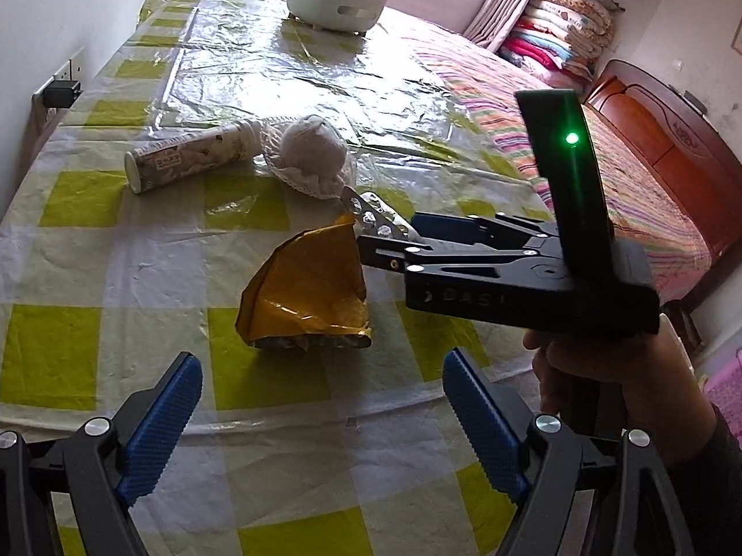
Query: Depth of the white appliance from the viewer? Use a full sentence.
Result: From where the picture was taken, the white appliance is about 56.0cm away.
Query: will need to grip the yellow wrapper, how wide is it
Use a full sentence.
Result: To grasp the yellow wrapper, the gripper must open about 5.8cm.
Query: Work out how far the yellow wrapper at x=304, y=299 is from the striped cover at x=500, y=121. Use a full sentence.
Result: The distance separating the yellow wrapper at x=304, y=299 and the striped cover at x=500, y=121 is roughly 60.5cm.
Query: How far is the yellow wrapper from me, looking through this camera? Use a full sentence.
Result: Along the camera's viewing axis, the yellow wrapper is 16.4cm out.
Query: The striped cover at x=500, y=121 is how far from the camera? Use a full sentence.
Result: From the viewpoint of this photo, the striped cover at x=500, y=121 is 57.6cm away.
